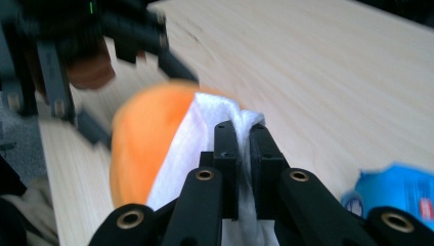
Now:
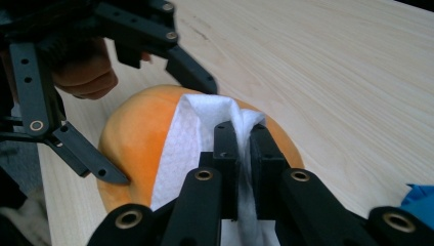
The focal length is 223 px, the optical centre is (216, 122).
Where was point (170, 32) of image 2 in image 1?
[162, 38]
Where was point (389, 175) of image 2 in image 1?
[350, 165]
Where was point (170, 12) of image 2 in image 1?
[163, 24]
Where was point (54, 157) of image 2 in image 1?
[57, 146]
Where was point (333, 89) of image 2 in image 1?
[309, 90]
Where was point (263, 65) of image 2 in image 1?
[249, 67]
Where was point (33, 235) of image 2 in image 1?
[35, 218]
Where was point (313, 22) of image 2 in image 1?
[298, 27]
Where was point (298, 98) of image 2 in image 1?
[278, 98]
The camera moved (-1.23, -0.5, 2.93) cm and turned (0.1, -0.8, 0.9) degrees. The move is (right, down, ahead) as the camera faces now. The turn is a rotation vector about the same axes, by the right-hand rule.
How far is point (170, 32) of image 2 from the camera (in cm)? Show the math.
Match in image 1: (162, 38)
Lens distortion: small
Corrected for the turn = (162, 38) rotated by (-0.1, 0.8, -0.9) degrees = (164, 40)
Shift in y = 40 - 32 = 8 px, too small to triangulate
Depth by eye ≈ 14.0 cm
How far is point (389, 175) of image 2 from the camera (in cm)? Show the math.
Match in image 1: (350, 165)
Lens distortion: small
Corrected for the turn = (350, 165) rotated by (-0.1, 0.8, -0.9) degrees = (355, 164)
Shift in x = 355 - 389 = -34 px
Pixels from centre = 355 - 216 = 139 px
Depth = (focal length × move right - pixels from centre × move ahead) / shift = (223 × (-1.23) - 139 × 2.93) / (-34) = (-274.29 - 407.27) / (-34) = -681.56 / (-34) = 20.0 cm
